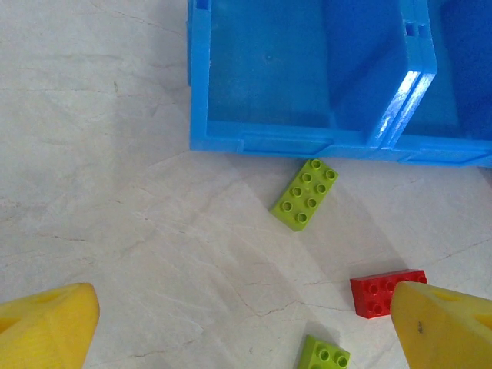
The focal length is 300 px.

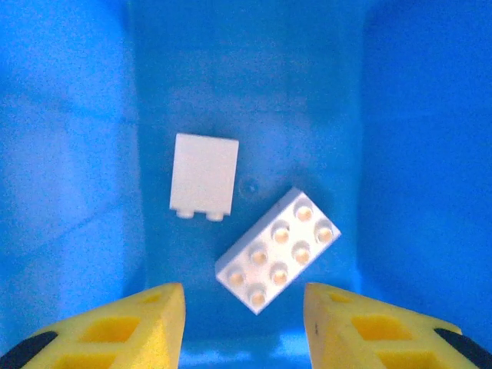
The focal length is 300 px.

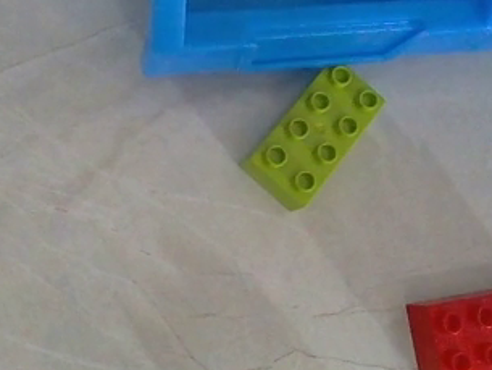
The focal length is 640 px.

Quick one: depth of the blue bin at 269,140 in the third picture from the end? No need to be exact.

Approx. 9 in.

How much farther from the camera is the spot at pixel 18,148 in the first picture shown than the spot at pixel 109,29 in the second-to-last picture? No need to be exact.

5 in.

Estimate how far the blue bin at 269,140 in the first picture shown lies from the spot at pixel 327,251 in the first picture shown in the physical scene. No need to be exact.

Approx. 5 in.

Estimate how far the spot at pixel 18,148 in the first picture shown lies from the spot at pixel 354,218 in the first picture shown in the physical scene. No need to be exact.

Approx. 12 in.

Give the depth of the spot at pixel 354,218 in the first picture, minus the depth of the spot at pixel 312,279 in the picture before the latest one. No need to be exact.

4 in.

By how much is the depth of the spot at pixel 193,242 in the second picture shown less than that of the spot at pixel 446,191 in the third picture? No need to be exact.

5 in.

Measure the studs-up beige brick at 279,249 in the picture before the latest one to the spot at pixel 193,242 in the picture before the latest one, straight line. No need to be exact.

Approx. 2 in.

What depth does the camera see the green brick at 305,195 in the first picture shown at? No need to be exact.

Approx. 10 in.

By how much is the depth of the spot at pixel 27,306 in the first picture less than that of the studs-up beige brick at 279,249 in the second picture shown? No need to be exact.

3 in.

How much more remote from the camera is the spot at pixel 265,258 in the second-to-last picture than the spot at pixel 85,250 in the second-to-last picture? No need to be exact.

Approx. 2 in.

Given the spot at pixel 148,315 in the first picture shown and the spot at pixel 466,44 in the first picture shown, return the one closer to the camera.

The spot at pixel 148,315 in the first picture shown.

